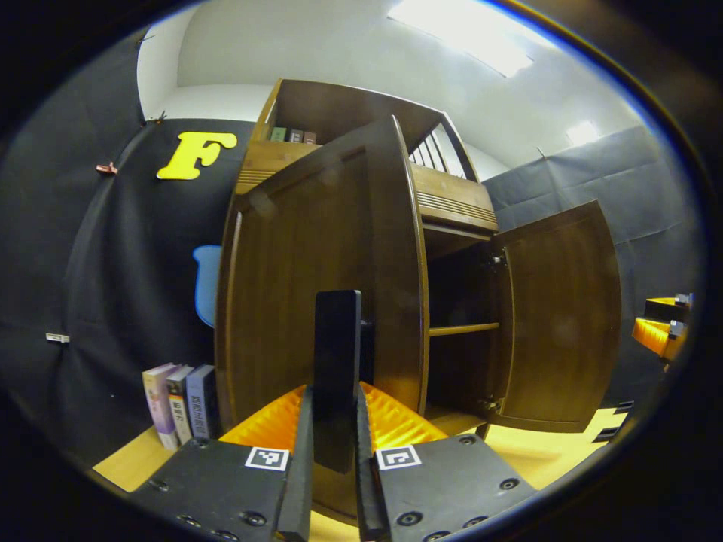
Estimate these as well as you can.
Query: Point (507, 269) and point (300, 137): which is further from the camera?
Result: point (300, 137)
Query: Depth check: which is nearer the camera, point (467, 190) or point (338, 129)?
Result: point (467, 190)
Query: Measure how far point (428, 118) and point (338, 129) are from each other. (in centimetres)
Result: 34.6
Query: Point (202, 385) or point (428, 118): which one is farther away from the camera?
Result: point (428, 118)
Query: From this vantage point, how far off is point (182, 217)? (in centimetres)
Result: 62.6
